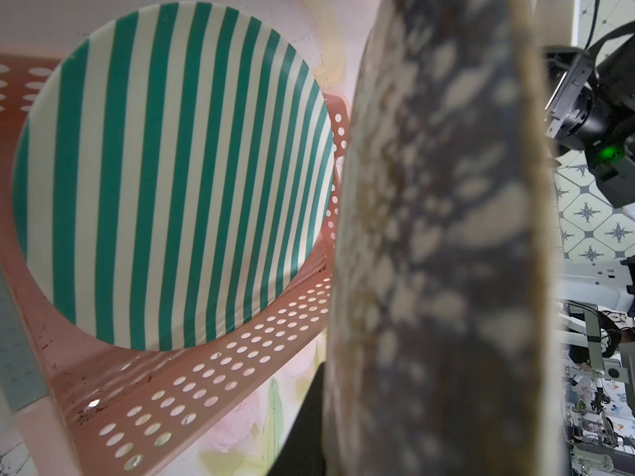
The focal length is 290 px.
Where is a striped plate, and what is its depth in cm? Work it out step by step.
Pixel: (174, 157)
Opposite edges: (134, 349), (210, 3)
Size in the image = sqrt((210 - 134)**2 + (349 - 3)**2) = 354 px
Physical size ~ 22.0 cm
Distance = focal length * physical size / size in the image = 290 * 22.0 / 354 = 18.0 cm
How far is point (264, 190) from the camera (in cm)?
25.9
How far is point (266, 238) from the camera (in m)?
0.279
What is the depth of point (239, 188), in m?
0.237
